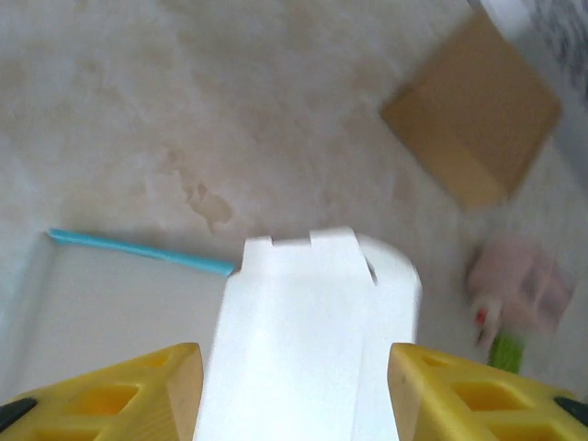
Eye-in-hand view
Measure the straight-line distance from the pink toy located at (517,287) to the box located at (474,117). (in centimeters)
About 16.9 centimeters apart.

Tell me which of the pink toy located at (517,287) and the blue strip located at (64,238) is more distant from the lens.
I'd go with the pink toy.

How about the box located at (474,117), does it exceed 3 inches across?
Yes.

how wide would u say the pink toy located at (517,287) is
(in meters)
About 0.093 meters across.

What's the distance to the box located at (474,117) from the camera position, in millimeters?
The box located at (474,117) sits about 355 millimeters away.

